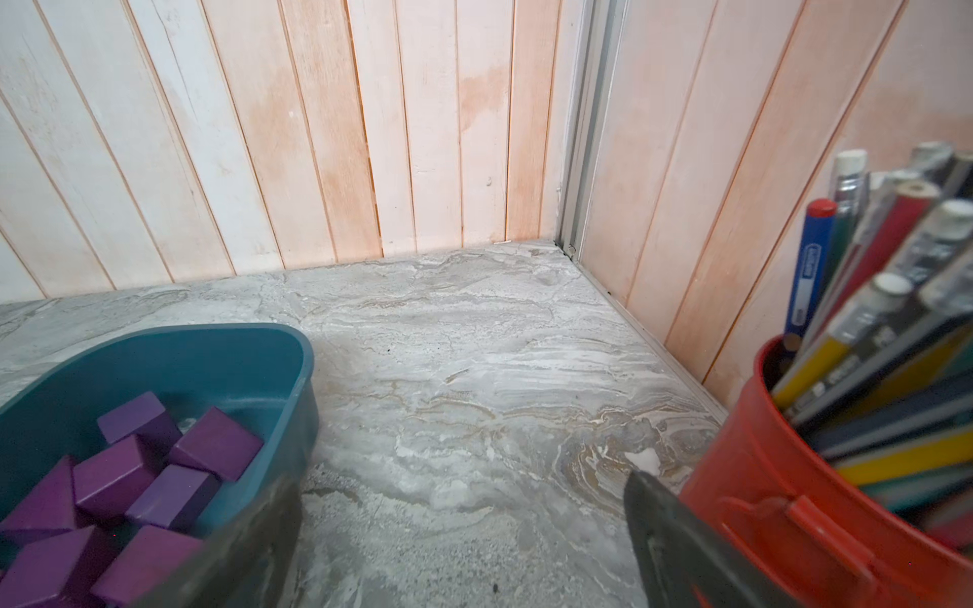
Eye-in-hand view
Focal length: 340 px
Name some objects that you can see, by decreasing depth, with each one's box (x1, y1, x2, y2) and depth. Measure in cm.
1. teal plastic bin: [0, 324, 319, 539]; 26.2 cm
2. purple block: [97, 392, 181, 454]; 23.0 cm
3. purple block: [169, 407, 263, 481]; 22.6 cm
4. purple block: [126, 465, 220, 531]; 20.2 cm
5. purple block: [73, 436, 161, 521]; 19.7 cm
6. purple block: [91, 526, 203, 606]; 17.9 cm
7. blue marker: [783, 199, 837, 355]; 12.6 cm
8. pencil: [822, 149, 868, 288]; 11.2 cm

